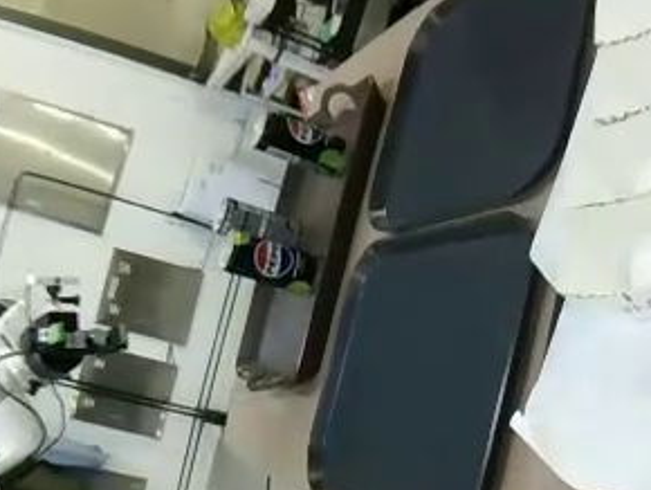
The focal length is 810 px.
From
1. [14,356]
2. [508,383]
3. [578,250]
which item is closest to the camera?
[578,250]

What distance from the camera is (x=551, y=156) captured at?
584 mm

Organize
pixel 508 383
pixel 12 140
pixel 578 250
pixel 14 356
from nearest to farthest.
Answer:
pixel 578 250
pixel 508 383
pixel 14 356
pixel 12 140

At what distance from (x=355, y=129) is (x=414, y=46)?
159 mm

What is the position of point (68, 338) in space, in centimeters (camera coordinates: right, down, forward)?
(-36.8, 12.6, 111.8)

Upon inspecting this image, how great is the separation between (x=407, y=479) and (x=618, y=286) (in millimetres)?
301

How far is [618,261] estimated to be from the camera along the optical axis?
0.402 m

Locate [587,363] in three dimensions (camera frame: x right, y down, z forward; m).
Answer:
(0.149, 0.065, 0.443)

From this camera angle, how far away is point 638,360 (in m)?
0.416

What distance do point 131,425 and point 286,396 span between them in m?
3.563

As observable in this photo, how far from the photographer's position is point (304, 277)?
1.007m

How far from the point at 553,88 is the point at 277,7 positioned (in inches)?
101.96

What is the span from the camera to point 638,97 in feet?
1.386

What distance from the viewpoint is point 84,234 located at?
4.324 m

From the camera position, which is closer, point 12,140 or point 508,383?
point 508,383

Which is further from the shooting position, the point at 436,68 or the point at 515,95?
the point at 436,68

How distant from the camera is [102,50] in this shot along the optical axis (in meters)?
4.435

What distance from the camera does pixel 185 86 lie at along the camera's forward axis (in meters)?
4.537

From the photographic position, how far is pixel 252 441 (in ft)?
3.455

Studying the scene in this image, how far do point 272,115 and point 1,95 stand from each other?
3750 millimetres

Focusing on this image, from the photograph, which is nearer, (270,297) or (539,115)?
(539,115)

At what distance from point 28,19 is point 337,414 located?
4222 millimetres

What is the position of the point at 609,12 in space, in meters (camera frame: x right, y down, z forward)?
(0.172, -0.148, 0.470)
